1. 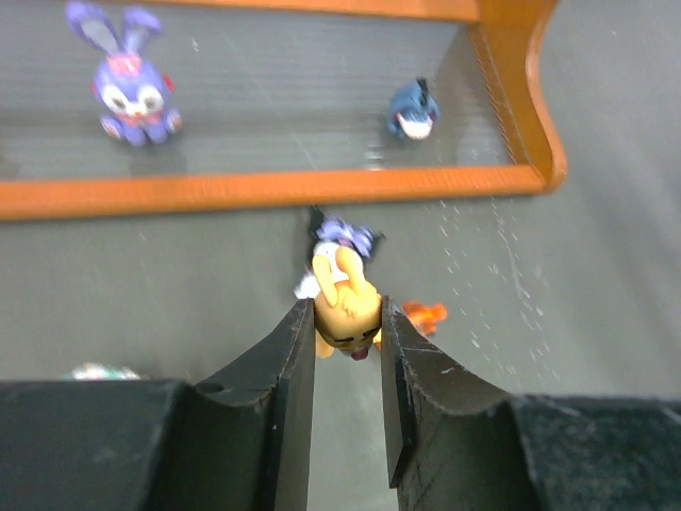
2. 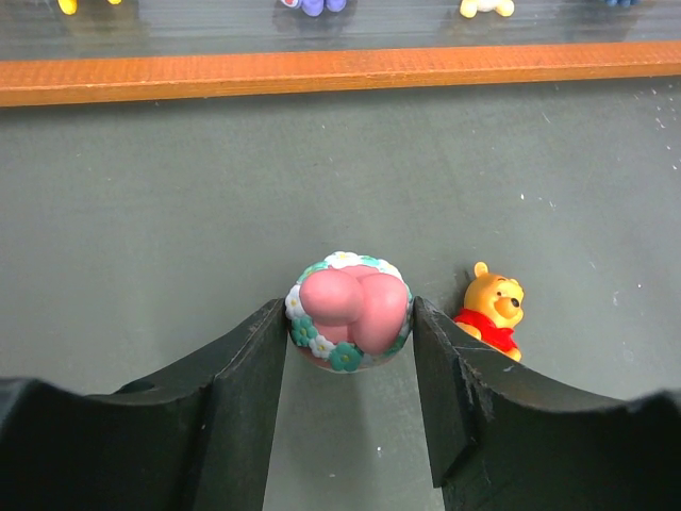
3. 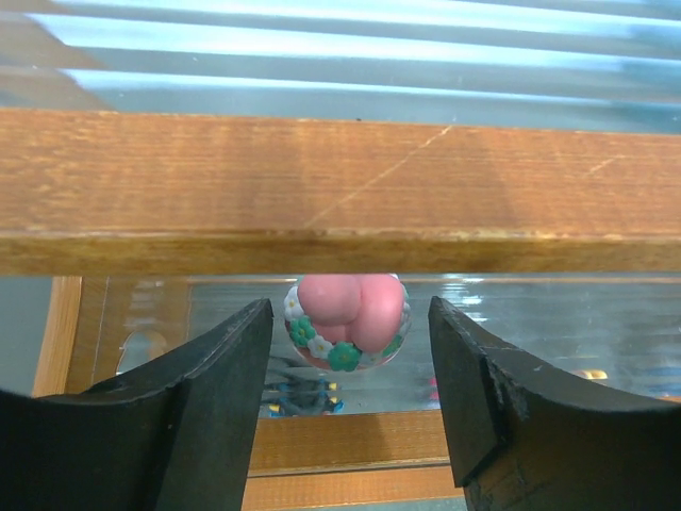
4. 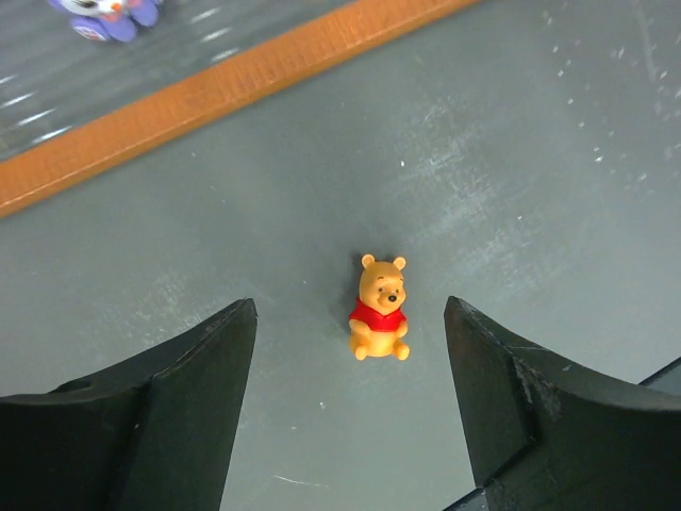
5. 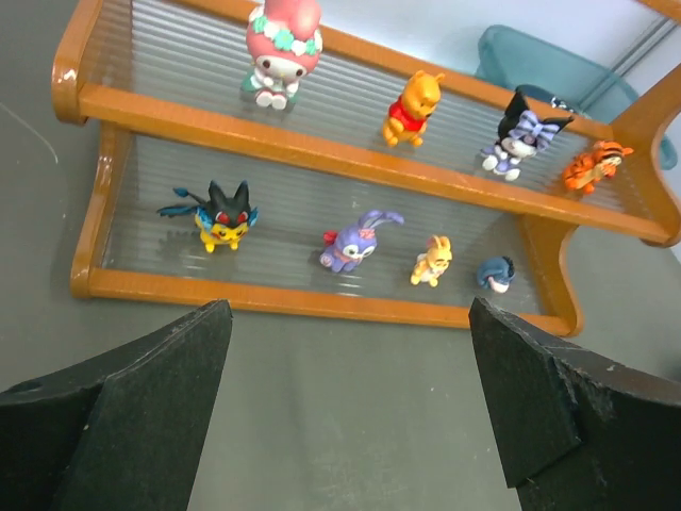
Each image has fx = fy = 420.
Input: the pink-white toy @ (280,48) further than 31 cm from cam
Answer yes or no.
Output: No
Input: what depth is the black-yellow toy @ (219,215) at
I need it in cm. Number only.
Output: 31.2
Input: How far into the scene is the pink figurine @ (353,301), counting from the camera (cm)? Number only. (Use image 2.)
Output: 12.0
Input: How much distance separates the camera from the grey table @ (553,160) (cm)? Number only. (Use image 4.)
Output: 22.8
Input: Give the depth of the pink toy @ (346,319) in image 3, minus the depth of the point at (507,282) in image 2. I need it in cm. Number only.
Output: -5.0
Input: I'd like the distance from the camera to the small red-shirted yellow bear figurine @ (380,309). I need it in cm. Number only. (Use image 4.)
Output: 20.9
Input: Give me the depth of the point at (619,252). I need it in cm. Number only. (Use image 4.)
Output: 24.0
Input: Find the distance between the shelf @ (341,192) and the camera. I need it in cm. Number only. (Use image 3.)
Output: 5.0
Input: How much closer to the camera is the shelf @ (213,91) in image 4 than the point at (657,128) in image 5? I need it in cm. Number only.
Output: 21.3
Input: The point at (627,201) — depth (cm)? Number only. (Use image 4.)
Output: 23.5
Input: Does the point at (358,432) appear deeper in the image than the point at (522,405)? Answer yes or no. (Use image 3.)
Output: Yes
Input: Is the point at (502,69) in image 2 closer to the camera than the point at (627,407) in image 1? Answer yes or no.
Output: No
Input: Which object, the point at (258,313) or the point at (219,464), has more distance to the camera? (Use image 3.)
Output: point at (258,313)
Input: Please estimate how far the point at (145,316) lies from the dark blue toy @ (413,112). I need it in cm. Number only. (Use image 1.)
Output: 20.5
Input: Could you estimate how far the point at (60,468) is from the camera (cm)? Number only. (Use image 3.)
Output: 4.9
